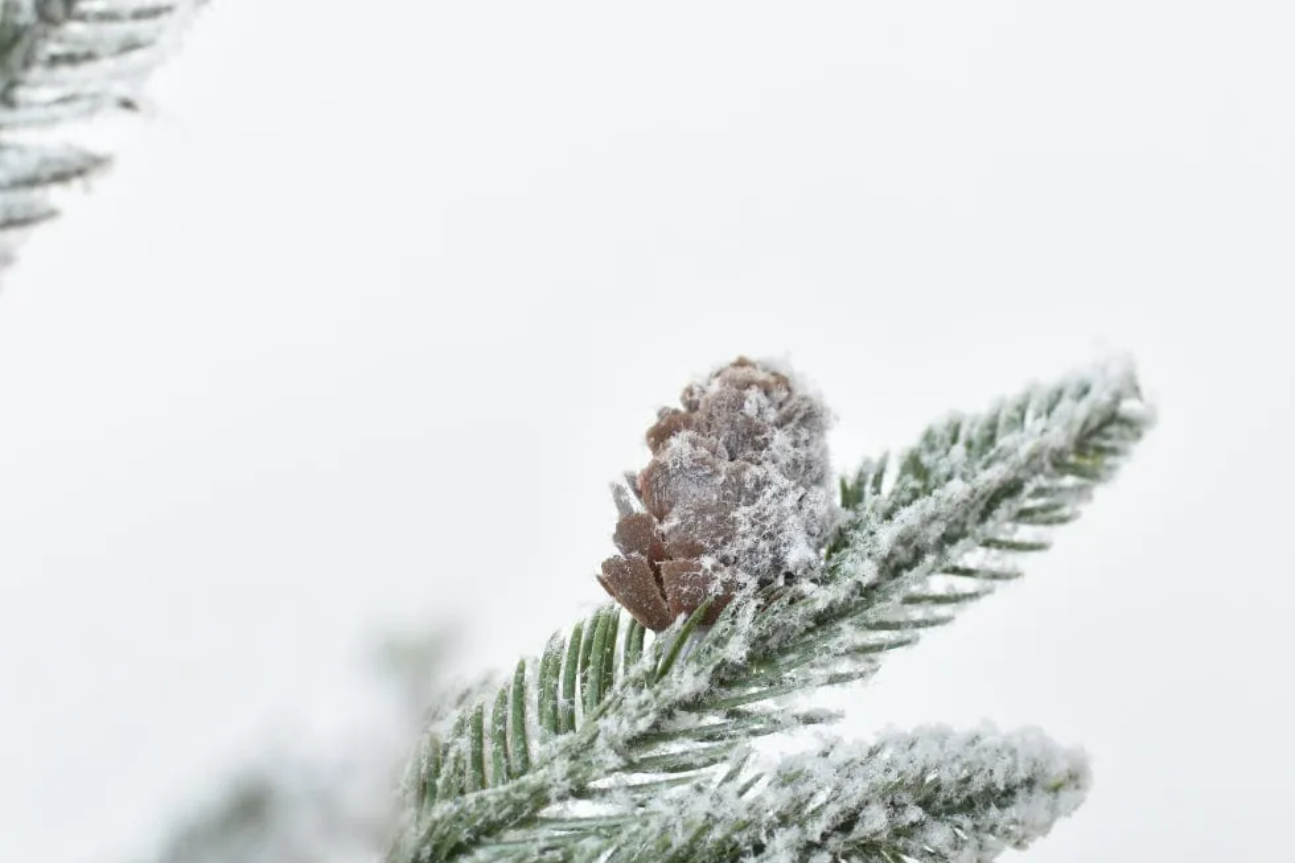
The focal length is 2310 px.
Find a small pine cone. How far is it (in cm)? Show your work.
Position in the image: (724, 496)
Opposite edges: (636, 617), (801, 389)
Size in pixels = sqrt((801 - 636)^2 + (617 - 389)^2) = 281 px
True size: about 3.0 cm
Distance = focal length * true size / size in pixels = 2310 * 3.0 / 281 = 24.7 cm
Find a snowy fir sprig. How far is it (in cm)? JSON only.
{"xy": [690, 712], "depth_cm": 24.0}
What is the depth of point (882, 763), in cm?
22.2
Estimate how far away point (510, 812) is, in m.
0.224
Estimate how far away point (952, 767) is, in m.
0.223
